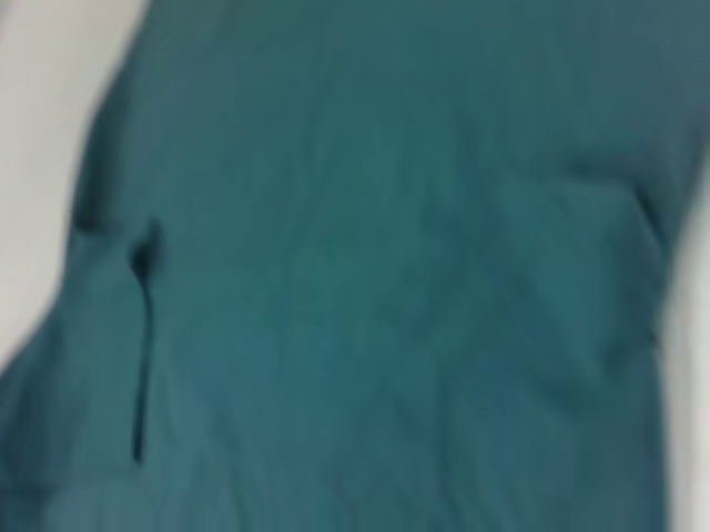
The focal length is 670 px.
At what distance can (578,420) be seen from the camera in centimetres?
26.5

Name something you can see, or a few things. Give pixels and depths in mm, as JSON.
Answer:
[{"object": "shirt", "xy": [388, 277], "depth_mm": 348}]

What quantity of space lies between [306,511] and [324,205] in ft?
0.56

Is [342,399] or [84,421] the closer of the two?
[342,399]

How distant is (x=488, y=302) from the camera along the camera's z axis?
307mm

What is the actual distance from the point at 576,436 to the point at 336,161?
0.21m

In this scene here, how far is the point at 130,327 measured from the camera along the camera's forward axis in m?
0.47

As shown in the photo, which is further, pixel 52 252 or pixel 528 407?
pixel 52 252

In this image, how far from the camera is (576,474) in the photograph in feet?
0.86

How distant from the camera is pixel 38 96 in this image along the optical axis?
0.72m

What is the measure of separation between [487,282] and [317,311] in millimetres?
104

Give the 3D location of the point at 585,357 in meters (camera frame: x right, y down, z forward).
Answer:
(0.090, 0.036, 0.271)

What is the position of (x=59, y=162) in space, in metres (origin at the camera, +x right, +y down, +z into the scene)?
(-0.283, -0.099, 0.634)

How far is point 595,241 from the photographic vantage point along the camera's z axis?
0.29 metres

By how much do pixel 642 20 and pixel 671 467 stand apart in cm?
19.7

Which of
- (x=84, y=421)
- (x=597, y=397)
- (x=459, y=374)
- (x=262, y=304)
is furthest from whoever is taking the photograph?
(x=84, y=421)

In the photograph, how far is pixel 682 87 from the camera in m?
0.29

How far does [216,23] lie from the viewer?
544 mm
